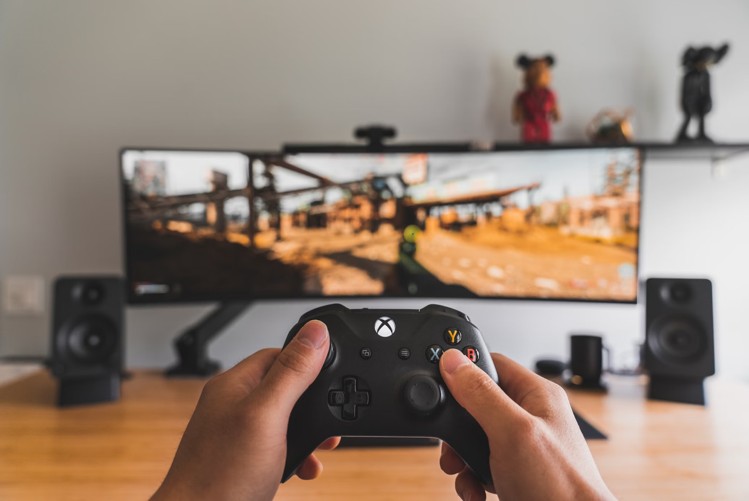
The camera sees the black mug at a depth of 109.6 centimetres.
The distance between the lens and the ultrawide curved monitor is 110.9 centimetres.
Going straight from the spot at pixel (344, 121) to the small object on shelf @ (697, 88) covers 87.1 centimetres.
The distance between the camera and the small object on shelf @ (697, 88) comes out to 122.5 centimetres.
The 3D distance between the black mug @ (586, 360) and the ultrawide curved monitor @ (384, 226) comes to 53.2 centimetres.
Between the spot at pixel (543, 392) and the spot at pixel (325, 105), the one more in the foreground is the spot at pixel (543, 392).
